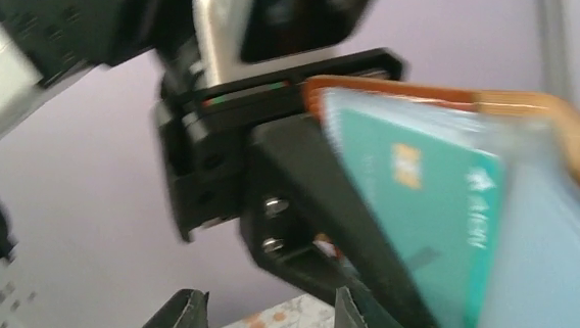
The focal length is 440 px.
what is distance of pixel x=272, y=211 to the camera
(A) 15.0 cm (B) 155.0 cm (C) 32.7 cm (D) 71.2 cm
A

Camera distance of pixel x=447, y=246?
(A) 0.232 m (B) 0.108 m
B

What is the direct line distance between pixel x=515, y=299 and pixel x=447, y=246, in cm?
1.8 cm

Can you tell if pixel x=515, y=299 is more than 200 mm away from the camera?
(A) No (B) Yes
A

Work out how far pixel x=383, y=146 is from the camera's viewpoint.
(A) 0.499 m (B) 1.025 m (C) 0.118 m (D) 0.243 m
C

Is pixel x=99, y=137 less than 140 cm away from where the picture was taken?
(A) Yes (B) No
A

